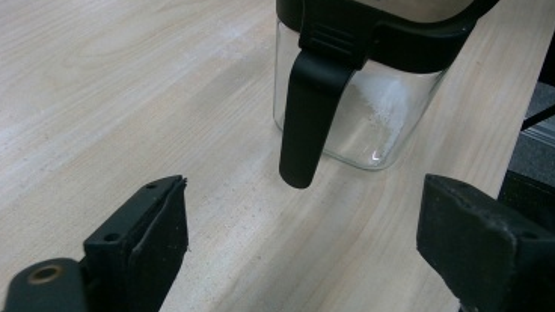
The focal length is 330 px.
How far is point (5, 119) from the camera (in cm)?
18.3
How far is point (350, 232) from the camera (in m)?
0.15
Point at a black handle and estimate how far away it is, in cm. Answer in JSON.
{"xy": [320, 76], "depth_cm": 10.5}
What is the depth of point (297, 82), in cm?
10.8
